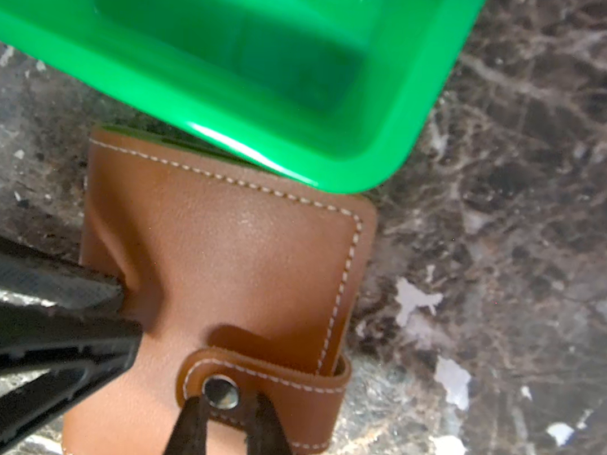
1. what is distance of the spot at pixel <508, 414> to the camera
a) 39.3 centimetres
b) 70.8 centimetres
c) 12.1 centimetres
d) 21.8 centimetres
c)
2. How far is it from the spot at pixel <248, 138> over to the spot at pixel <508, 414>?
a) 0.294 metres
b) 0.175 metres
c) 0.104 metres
c)
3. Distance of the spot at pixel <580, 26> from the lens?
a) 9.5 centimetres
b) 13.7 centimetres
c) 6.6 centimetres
a)
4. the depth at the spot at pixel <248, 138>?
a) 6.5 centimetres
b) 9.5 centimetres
a)
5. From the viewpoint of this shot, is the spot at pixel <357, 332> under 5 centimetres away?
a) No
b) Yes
a)
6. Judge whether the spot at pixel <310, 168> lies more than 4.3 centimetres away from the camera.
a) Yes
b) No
a)
